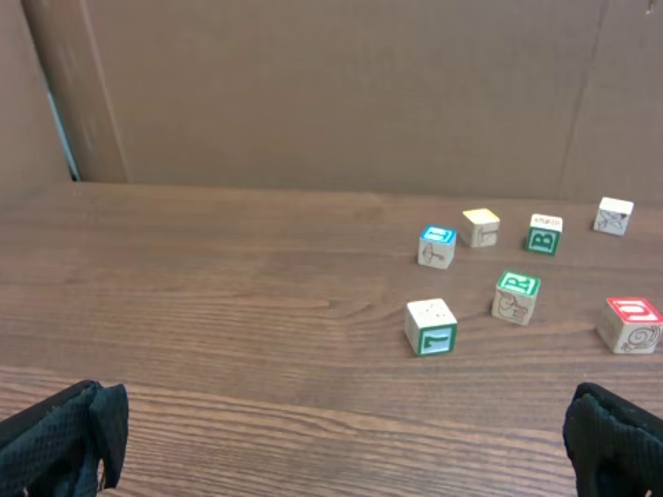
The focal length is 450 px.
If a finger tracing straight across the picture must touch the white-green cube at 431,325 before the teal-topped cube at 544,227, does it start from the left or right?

left

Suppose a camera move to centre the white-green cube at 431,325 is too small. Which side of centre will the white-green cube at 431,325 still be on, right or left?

right

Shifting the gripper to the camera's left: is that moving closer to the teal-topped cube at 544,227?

no

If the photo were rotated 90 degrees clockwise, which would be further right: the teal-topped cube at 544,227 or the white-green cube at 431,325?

the teal-topped cube

